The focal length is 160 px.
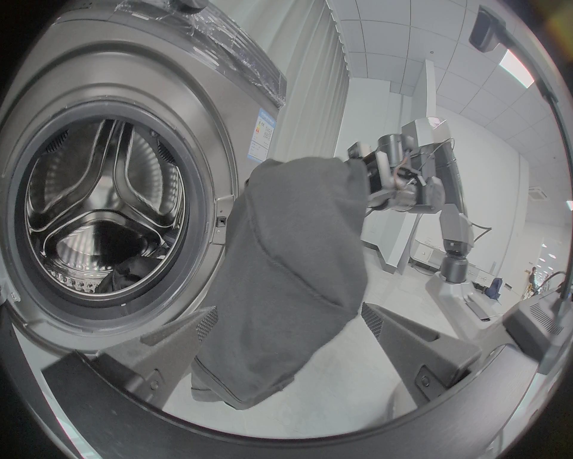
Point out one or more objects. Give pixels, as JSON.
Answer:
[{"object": "hanging cloth", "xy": [286, 269]}]

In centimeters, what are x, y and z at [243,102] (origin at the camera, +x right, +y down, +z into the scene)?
(-7.6, -22.6, 22.3)

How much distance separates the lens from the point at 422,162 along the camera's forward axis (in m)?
0.22

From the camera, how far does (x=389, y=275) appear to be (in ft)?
4.89

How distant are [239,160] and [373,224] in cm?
262.5

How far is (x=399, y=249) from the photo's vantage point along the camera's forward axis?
149.8cm

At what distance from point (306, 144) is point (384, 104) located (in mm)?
2018

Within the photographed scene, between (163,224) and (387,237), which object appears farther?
(387,237)

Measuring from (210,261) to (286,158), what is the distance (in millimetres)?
1095

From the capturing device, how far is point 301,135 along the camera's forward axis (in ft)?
4.12

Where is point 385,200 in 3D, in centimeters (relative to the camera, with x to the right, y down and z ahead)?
(14.4, -4.1, 20.0)

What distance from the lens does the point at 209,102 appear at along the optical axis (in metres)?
0.18

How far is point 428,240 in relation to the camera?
176.7 cm

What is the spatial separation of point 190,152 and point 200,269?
21.7 centimetres

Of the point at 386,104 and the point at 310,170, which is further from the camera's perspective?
the point at 386,104

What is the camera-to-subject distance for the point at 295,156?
1.29m

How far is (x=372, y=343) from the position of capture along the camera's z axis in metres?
0.58

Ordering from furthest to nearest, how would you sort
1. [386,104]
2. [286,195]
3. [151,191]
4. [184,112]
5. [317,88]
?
[386,104] → [317,88] → [151,191] → [184,112] → [286,195]
